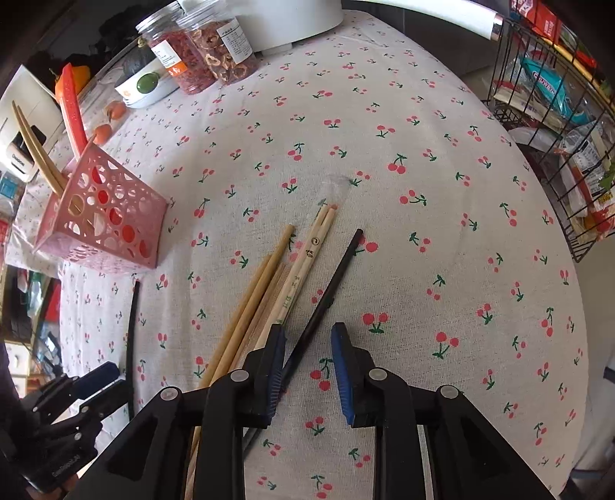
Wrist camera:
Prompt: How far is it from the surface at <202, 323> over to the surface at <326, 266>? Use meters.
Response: About 0.090m.

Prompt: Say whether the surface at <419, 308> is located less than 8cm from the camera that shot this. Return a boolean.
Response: False

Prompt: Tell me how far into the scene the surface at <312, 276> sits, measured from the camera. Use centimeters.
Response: About 13.7cm.

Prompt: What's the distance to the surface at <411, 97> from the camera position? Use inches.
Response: About 6.1in.

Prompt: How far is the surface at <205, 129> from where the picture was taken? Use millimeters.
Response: About 195mm.

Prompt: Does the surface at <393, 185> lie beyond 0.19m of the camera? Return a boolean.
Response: False

